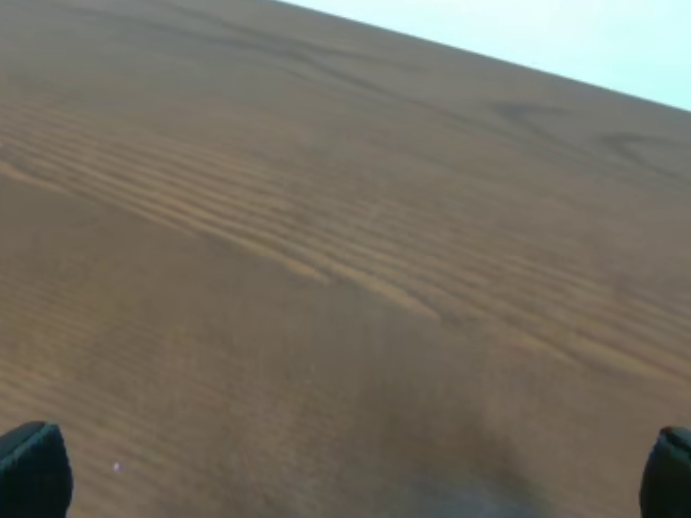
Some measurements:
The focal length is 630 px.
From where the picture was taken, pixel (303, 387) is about 287 millimeters away.
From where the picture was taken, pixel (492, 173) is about 439 millimeters away.
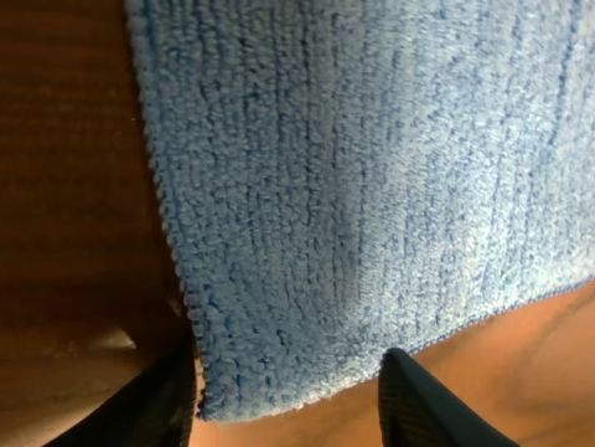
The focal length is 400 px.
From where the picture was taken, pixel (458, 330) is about 135 millimeters away.
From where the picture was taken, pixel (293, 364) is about 98 millimeters away.
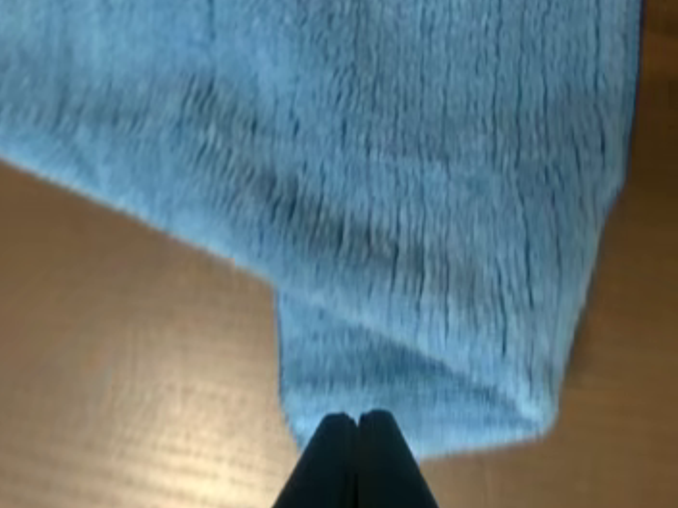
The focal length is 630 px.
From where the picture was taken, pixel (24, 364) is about 224 millimeters away.
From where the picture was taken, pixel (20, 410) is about 225 millimeters away.
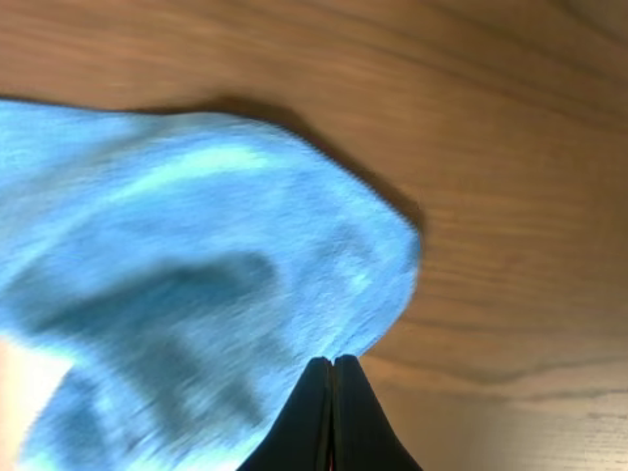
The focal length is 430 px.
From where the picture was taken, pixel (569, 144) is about 243 millimeters away.
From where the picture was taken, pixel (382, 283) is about 241 millimeters away.
